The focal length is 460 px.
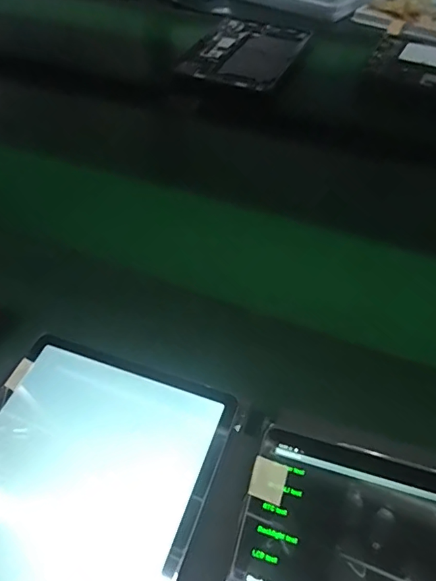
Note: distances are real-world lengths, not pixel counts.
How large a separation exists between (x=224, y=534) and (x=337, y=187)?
0.43 m

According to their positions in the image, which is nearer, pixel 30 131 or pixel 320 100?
pixel 320 100

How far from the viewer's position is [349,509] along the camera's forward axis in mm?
280

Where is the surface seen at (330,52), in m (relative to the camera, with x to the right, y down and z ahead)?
(0.188, -0.399, 0.765)

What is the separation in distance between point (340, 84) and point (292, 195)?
0.28 m

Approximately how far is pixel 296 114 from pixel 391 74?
16.3cm

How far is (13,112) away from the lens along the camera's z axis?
1069mm

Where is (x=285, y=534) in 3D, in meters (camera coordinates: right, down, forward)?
(0.041, 0.146, 0.274)

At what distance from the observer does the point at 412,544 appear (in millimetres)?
269

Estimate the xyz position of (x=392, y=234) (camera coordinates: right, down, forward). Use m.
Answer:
(0.203, -0.065, 0.530)

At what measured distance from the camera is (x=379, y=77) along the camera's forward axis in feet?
2.21

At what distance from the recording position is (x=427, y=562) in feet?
0.86

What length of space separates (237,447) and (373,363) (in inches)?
5.60

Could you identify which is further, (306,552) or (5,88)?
(5,88)

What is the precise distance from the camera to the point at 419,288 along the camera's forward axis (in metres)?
0.47

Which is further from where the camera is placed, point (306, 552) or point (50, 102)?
point (50, 102)

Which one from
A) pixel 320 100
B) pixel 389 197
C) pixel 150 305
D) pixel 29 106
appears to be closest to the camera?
pixel 150 305

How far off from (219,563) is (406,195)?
1.495 feet

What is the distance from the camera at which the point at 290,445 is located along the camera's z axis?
30.7 cm

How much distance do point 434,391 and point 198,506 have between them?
20.6 cm

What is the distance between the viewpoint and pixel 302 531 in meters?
0.28

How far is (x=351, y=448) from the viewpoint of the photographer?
309mm

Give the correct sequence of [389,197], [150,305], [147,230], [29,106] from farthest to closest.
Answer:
[29,106]
[389,197]
[147,230]
[150,305]
